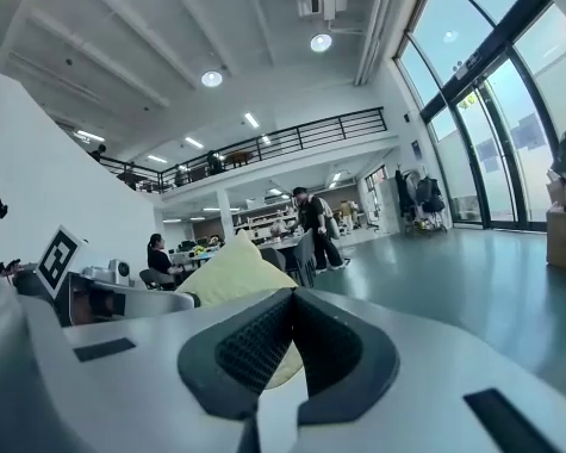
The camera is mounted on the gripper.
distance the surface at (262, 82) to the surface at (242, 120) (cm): 193
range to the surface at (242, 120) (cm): 625
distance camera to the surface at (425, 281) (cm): 178
